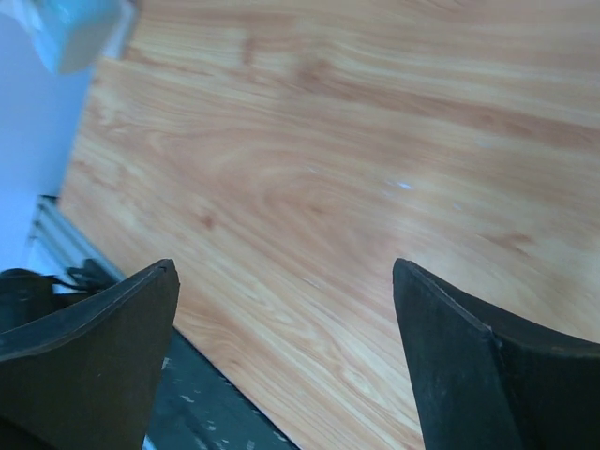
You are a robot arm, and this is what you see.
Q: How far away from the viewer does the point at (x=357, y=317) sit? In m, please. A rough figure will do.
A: ~0.29 m
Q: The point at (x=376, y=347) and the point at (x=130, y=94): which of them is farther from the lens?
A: the point at (x=130, y=94)
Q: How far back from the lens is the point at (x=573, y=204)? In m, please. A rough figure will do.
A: ~0.22 m
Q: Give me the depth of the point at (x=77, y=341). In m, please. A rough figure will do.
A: ~0.08 m
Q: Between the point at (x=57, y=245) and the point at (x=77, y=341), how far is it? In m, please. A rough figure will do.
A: ~0.61 m
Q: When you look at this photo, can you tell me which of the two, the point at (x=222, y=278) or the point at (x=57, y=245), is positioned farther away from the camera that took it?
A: the point at (x=57, y=245)
